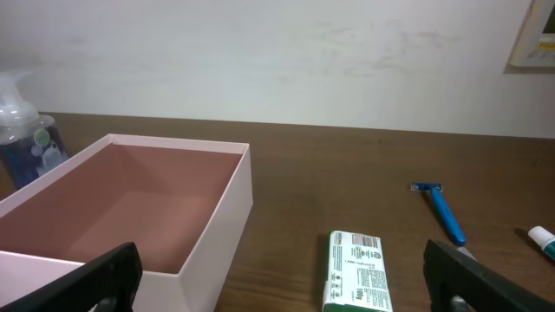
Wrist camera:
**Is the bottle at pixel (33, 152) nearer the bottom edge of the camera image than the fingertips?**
no

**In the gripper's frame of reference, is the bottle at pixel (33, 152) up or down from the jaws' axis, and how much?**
8.2 centimeters down

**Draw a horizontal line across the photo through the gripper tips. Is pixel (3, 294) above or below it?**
below

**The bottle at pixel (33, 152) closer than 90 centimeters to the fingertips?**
yes

